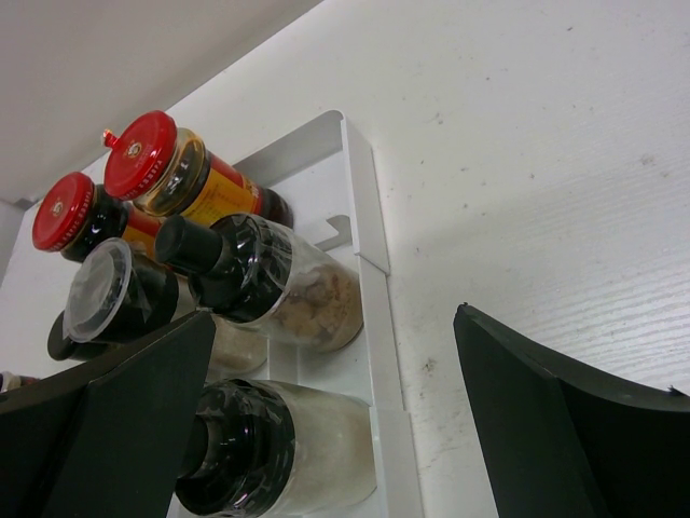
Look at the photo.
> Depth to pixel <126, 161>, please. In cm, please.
27.7 cm
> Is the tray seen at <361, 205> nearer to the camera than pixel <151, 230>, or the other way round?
The tray seen at <361, 205>
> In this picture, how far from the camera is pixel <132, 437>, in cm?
9.2 cm
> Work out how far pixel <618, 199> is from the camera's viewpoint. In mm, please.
239 mm
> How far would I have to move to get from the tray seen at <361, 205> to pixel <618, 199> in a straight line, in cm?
15.4 cm
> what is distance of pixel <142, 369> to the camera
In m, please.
0.097 m
